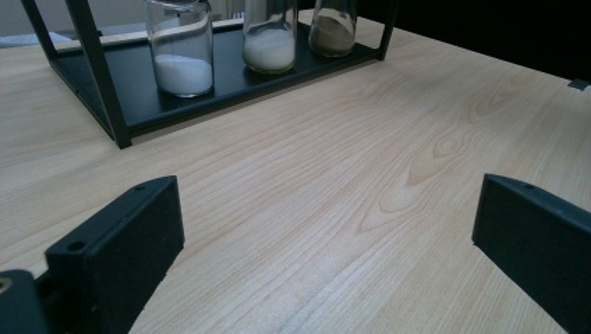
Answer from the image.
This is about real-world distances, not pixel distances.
Straight-line distance, pixel (367, 61) to pixel (469, 173): 29 cm.
From where the picture was taken, pixel (292, 191) is about 23 cm away.
The z-distance from the camera to pixel (377, 213) is 22 cm.
Pixel (109, 128) is at a depth of 25 cm.
A straight line from pixel (361, 181) to pixel (377, 213) would be 4 cm long.
The depth of pixel (367, 61) exceeds that of pixel (361, 181) by 25 cm.
Of pixel (469, 173) and pixel (448, 112), the camera is closer to pixel (469, 173).
